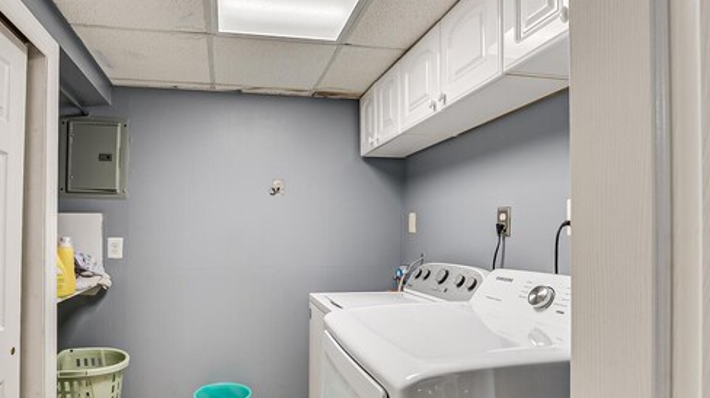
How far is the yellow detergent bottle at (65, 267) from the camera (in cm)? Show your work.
Edge pixels: (66, 236), (66, 297)
Real size: about 28.0 cm
Size in pixels = 297 - 236 = 61 px
Focal length: about 410 px
Depth = focal length * real size / size in pixels = 410 * 28.0 / 61 = 188.2 cm
